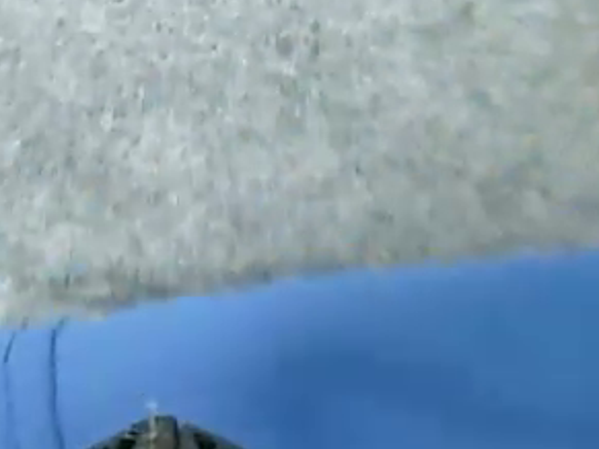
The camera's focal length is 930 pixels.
What distance separates the point at (497, 71) from the camera?
~168 mm.
In the actual world, the point at (377, 392) is how far from the point at (497, 71)?
~59 mm.
depth of the point at (503, 60)
~168 mm.
Is the point at (377, 392) less than 260 mm away from where the picture was taken? Answer yes or no.
Yes.
I'd like the distance from the camera to the point at (126, 291).
~169 mm.
